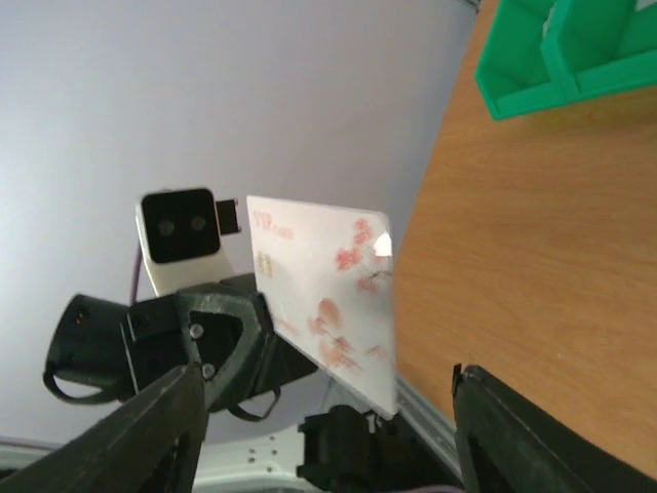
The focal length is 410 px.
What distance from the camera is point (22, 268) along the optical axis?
620 millimetres

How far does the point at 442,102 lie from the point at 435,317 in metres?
0.445

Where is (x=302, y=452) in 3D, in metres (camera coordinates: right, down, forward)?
(-0.026, 0.235, 0.451)

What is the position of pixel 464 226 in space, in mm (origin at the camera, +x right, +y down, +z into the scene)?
(195, -24, 566)

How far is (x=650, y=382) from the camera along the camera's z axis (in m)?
0.300

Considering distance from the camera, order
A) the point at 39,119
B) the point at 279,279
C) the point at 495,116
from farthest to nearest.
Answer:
the point at 39,119
the point at 495,116
the point at 279,279

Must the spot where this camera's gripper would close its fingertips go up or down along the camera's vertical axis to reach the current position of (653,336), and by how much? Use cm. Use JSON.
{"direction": "down", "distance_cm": 3.8}

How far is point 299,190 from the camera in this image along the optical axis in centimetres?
72.8

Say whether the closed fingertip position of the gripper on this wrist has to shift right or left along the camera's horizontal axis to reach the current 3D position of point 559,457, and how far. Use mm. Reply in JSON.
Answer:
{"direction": "right", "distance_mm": 31}

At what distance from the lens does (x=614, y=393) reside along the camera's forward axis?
0.321 metres

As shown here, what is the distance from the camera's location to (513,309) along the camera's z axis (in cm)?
44.1

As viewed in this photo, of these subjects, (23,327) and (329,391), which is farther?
(329,391)

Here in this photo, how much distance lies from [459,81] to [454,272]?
35.6 centimetres

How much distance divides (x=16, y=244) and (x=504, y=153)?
2.379ft

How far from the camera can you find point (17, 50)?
57.4cm

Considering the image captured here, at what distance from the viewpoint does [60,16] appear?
583mm

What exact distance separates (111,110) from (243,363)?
59.8 centimetres

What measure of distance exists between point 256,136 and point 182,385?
2.150ft

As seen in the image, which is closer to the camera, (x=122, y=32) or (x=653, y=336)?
(x=653, y=336)

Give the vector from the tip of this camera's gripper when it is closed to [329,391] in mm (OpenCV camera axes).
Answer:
(6, 260, 705)

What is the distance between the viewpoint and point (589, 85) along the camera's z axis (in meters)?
0.386

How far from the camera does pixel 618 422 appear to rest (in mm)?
312

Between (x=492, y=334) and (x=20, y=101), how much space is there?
28.35 inches

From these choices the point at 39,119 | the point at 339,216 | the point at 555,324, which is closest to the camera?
the point at 339,216

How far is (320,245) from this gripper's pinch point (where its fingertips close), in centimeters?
4.0

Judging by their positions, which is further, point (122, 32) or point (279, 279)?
point (122, 32)

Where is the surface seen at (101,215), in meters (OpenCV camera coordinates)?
(-0.359, -0.045, 0.642)
